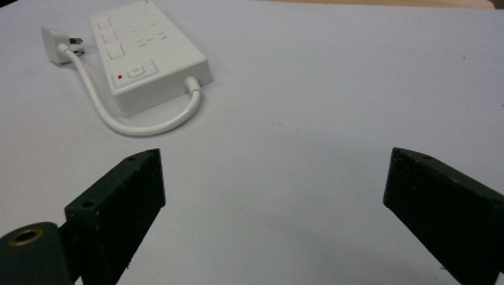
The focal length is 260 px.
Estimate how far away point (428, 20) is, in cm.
27.8
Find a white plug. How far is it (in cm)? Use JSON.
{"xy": [55, 37], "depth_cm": 28.4}
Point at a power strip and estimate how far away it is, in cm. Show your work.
Position in the image: (151, 56)
Opposite edges: (104, 67), (190, 42)
Size in the image = √((190 - 104)² + (67 - 42)²) = 90 px
Real size ≈ 8.3 cm
Distance from the camera = focal length · real size / size in the image = 260 · 8.3 / 90 = 24.0 cm
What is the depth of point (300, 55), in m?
0.26
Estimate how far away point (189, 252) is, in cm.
13.7
